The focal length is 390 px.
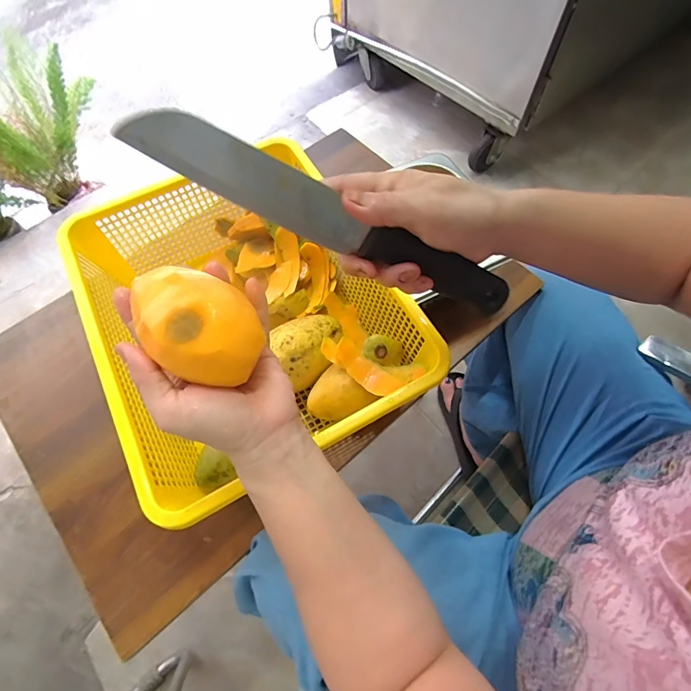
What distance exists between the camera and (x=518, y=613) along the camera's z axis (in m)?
0.362

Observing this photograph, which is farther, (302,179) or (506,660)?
(506,660)

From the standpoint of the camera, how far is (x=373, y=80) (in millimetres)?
1389

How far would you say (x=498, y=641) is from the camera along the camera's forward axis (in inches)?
13.48

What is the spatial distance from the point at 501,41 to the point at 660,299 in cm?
86.1

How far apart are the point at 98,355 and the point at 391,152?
119.4cm

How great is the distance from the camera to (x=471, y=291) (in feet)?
0.937

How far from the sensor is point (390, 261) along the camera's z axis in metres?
0.277

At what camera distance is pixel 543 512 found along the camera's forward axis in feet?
1.383

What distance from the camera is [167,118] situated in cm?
21.6

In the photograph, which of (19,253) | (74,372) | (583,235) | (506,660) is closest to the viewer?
(583,235)

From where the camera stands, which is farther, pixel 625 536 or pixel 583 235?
pixel 583 235

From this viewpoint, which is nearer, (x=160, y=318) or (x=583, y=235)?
(x=160, y=318)

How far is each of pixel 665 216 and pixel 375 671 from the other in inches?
14.56

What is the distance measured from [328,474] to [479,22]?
1.285 metres

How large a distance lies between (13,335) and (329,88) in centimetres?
135.9

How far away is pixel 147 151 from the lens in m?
0.227

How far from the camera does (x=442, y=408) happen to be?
0.881 metres

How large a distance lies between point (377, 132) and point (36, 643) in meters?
1.566

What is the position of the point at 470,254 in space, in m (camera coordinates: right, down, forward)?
(0.085, -0.062, 0.268)

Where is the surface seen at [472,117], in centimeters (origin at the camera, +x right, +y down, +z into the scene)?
(39.8, -71.4, 122.9)

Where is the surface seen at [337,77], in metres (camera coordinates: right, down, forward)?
(-0.029, -0.966, 1.419)

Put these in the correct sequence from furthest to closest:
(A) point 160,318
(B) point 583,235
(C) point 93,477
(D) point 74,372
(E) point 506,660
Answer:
(D) point 74,372
(C) point 93,477
(E) point 506,660
(B) point 583,235
(A) point 160,318
